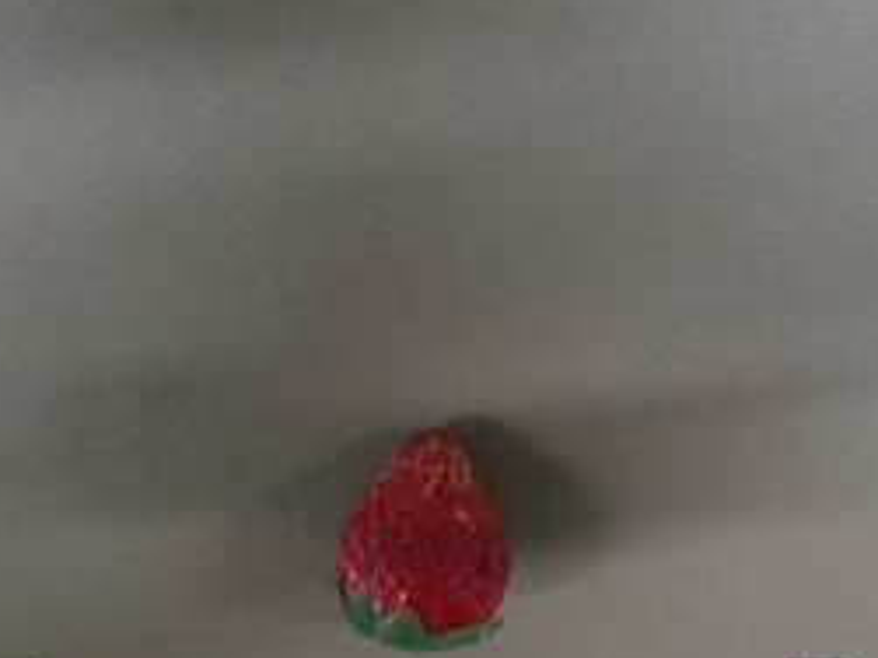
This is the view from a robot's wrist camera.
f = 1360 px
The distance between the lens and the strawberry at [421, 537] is 9.3 in.
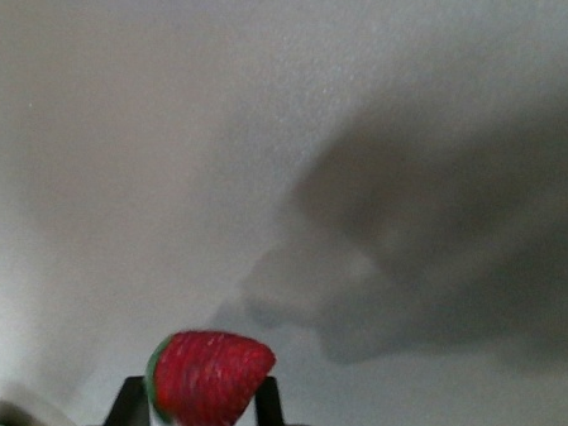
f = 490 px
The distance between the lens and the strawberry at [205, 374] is 5.5 in.
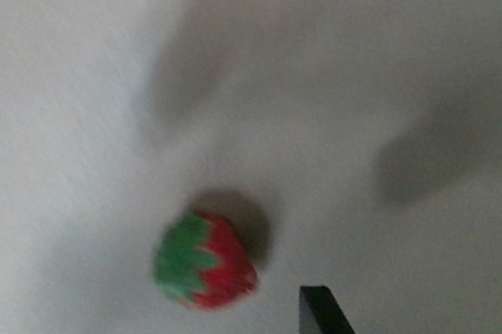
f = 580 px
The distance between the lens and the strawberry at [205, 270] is 7.2 in.
